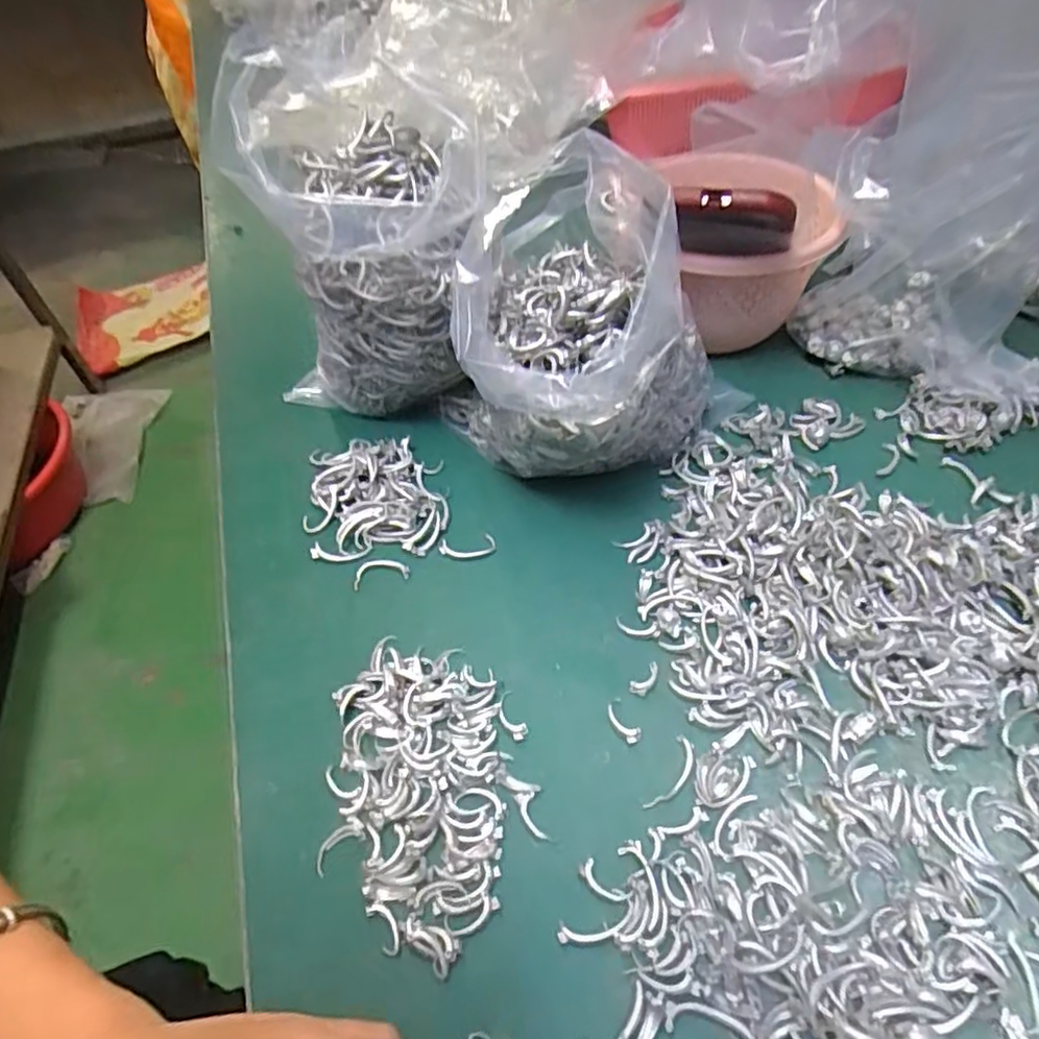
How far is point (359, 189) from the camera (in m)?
0.344
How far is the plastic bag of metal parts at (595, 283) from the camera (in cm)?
37.7
